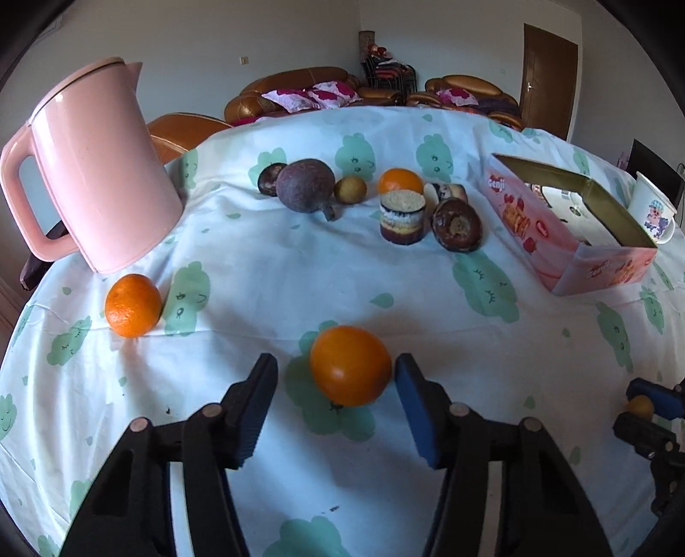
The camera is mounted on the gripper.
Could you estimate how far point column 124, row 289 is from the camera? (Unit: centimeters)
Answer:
13.7 centimeters
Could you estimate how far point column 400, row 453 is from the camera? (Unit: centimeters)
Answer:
9.9 centimeters
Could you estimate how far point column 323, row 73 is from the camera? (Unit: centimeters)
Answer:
235.6 centimeters
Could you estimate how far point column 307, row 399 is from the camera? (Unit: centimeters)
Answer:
11.9 centimeters
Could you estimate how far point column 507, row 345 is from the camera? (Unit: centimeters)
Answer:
12.5 centimeters
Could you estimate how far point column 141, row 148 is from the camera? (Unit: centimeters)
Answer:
17.8 centimeters
